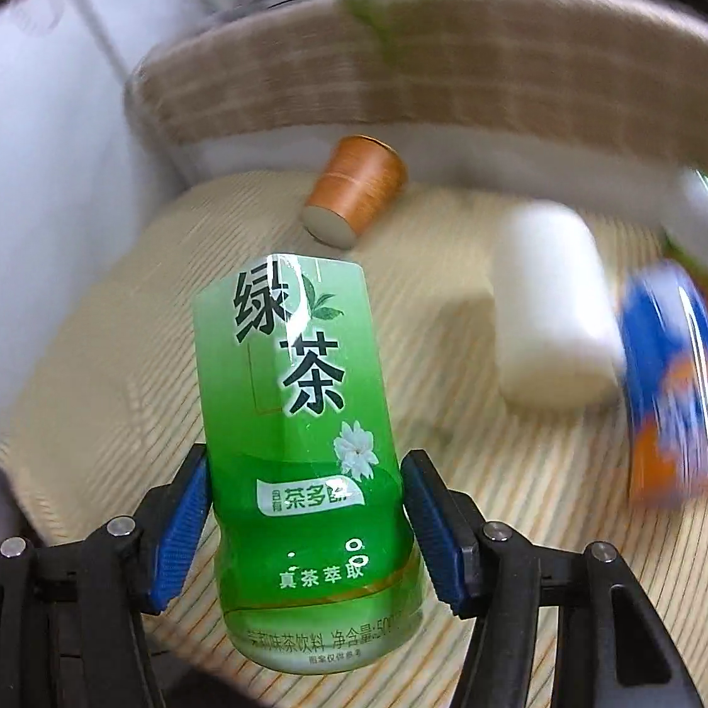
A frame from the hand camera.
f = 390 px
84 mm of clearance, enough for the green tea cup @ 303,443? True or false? True.
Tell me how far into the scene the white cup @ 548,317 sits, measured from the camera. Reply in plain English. 150 mm.
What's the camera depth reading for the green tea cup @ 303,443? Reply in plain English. The camera is 96 mm from the green tea cup @ 303,443.
